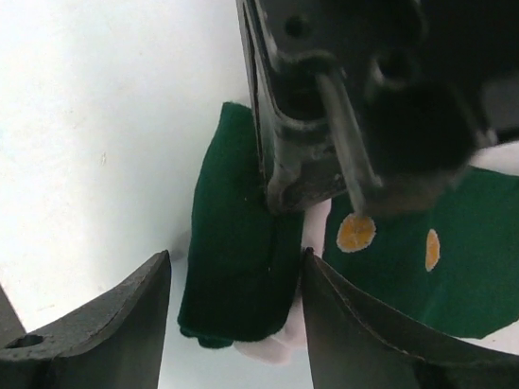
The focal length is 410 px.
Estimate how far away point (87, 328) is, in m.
0.081
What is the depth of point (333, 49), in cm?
4.8
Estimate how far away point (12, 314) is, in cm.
14.8
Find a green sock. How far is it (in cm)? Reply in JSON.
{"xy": [246, 239], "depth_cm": 13.4}
